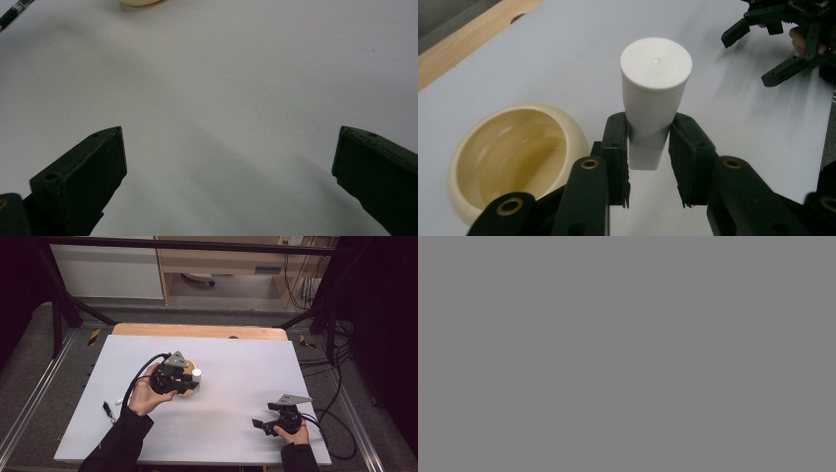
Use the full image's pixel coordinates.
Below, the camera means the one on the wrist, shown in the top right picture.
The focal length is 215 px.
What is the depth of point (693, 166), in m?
0.074
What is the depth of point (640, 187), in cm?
24.1
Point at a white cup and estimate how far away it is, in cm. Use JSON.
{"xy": [653, 93], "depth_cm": 7.0}
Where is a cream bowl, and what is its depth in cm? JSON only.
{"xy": [511, 151], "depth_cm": 20.2}
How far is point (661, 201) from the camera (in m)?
0.234
